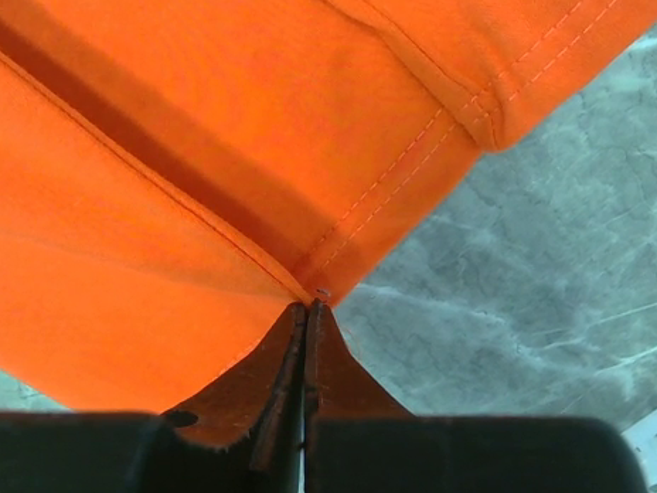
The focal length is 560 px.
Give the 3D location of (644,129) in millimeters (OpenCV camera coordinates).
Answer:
(93, -34, 162)

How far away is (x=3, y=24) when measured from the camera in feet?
0.428

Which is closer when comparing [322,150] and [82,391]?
[322,150]

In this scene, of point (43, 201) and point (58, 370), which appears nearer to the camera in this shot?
point (43, 201)

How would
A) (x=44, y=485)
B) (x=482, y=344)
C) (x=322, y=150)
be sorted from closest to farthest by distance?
(x=44, y=485) < (x=322, y=150) < (x=482, y=344)

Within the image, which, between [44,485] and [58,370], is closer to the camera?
[44,485]

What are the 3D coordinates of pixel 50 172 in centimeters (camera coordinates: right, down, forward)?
(-7.2, -1.9, 14.3)

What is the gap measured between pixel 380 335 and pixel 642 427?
0.112 m

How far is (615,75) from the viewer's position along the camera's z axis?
0.153 meters

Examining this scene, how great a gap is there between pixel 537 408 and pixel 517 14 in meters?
0.151

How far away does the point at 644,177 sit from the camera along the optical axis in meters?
0.170

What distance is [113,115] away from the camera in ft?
0.469

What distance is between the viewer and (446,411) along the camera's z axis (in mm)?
211

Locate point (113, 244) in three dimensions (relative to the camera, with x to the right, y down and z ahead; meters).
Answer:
(-0.059, -0.001, 0.153)

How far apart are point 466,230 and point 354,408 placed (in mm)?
105

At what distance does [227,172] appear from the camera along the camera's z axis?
153mm

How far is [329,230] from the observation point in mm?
164

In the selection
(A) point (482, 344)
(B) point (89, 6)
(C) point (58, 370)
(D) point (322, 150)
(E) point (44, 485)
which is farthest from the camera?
(A) point (482, 344)

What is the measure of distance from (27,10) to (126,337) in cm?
9.3

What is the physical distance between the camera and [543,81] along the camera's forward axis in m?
0.133

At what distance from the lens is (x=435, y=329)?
191mm

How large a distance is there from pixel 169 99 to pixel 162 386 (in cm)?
9.1
